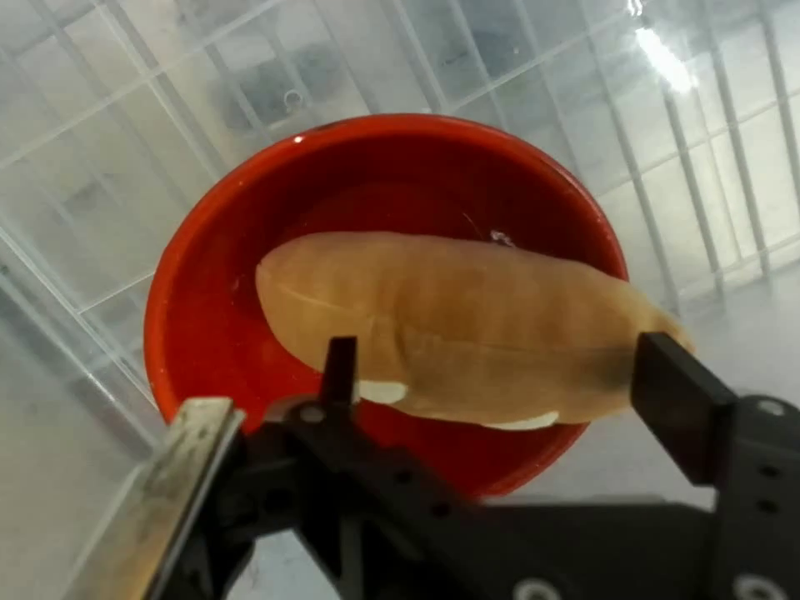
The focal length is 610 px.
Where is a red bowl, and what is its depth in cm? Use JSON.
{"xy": [410, 173], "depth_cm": 20.8}
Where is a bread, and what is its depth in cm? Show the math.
Pixel: (495, 327)
Opposite edges: (458, 421), (483, 242)
Span in pixels = √((483 − 458)² + (421 − 242)²) = 181 px
Real span ≈ 5.3 cm
Depth = focal length × real span ÷ span in pixels = 610 × 5.3 ÷ 181 = 17.9 cm
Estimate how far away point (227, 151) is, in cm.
22.8
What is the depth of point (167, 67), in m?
0.213
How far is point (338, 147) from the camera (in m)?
0.172
